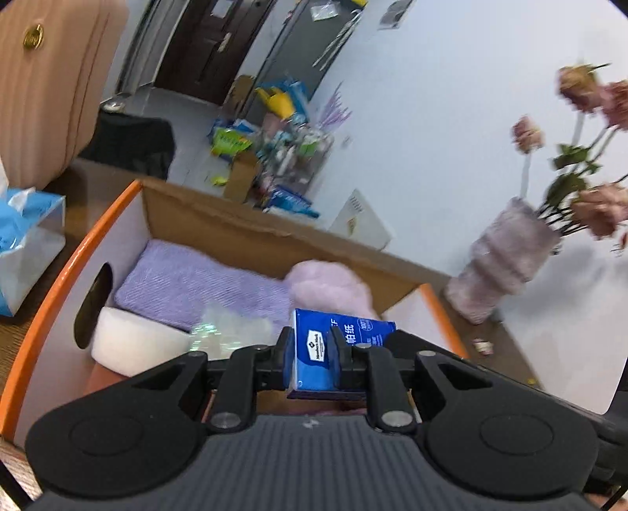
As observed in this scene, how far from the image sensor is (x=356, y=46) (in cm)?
188.6

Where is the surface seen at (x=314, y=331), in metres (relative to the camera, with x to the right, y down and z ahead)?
(0.001, 0.036, 0.149)

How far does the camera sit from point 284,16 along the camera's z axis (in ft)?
9.853

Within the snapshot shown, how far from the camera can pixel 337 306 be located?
263mm

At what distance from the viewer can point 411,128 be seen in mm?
1135

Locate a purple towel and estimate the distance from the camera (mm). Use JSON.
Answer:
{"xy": [204, 283], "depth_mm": 215}

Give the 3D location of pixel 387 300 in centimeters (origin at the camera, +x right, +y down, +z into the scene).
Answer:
(9.1, 4.5, 34.4)

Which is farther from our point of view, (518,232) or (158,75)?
(158,75)

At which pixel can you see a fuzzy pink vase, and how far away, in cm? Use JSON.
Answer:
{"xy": [502, 263], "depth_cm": 43.1}

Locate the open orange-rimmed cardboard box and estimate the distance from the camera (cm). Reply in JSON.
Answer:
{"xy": [74, 264], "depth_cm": 12.4}

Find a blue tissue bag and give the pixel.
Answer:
[24, 244]

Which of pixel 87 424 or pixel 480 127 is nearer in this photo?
pixel 87 424

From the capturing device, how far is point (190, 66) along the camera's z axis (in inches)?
128.15

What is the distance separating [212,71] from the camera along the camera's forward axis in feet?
11.185

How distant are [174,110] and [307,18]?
191.1 centimetres

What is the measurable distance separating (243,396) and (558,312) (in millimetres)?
711

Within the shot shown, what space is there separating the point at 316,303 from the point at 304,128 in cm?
171.9

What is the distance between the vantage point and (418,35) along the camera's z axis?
1.177 m

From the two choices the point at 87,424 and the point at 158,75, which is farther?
the point at 158,75

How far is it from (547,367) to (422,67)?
4.435 feet

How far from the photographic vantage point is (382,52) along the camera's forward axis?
4.899 ft
